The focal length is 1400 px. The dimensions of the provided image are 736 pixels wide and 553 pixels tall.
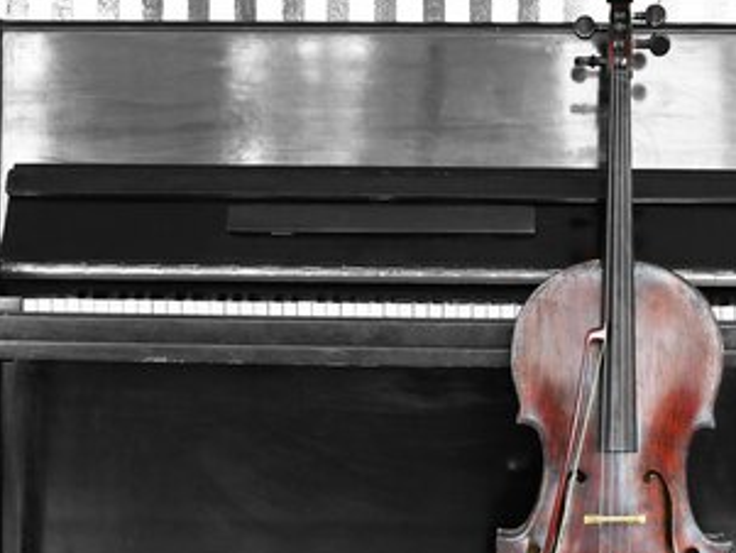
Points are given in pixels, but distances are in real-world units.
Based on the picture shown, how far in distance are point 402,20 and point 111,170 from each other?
0.68 m

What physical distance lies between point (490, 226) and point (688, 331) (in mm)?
492

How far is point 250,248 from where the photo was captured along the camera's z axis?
2.52 metres

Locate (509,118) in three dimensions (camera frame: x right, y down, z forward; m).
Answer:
(0.27, -0.31, 2.70)

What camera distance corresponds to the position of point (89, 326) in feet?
7.92

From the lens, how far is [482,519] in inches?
106

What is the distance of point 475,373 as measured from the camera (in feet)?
8.81

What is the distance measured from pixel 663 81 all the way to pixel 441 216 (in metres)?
0.53

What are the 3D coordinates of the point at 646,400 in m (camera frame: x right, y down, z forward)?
(0.43, 0.19, 2.12)

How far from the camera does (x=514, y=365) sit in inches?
84.5

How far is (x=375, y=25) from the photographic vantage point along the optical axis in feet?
9.01

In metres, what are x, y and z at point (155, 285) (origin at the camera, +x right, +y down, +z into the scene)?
(-0.37, 0.01, 2.47)

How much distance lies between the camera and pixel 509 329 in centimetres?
234

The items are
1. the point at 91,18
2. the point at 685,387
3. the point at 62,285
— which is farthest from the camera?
the point at 91,18

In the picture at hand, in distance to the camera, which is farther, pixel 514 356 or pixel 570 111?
pixel 570 111

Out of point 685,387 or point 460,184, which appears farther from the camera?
point 460,184

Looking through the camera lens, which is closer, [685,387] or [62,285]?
[685,387]

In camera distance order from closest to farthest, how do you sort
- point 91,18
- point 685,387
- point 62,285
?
point 685,387, point 62,285, point 91,18

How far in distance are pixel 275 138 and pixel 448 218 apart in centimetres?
44

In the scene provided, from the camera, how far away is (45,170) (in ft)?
8.89

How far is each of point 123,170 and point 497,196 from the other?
0.72 m

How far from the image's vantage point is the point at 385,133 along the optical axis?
2.73m

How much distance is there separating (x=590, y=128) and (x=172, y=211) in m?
0.80
